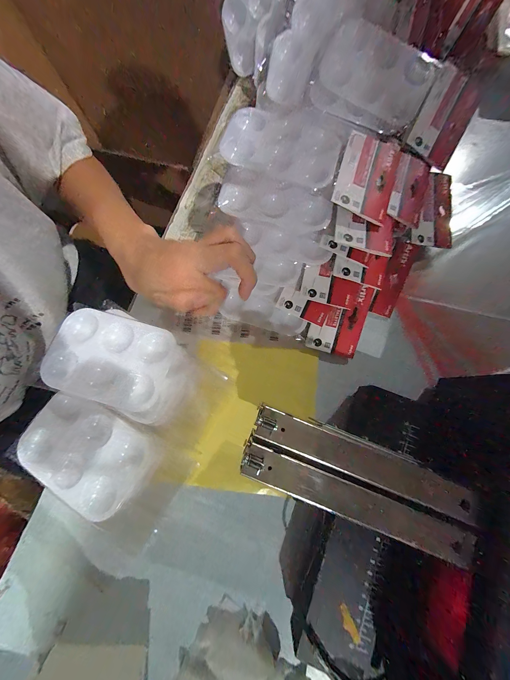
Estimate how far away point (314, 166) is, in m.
0.255
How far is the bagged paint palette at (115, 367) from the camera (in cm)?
24.5
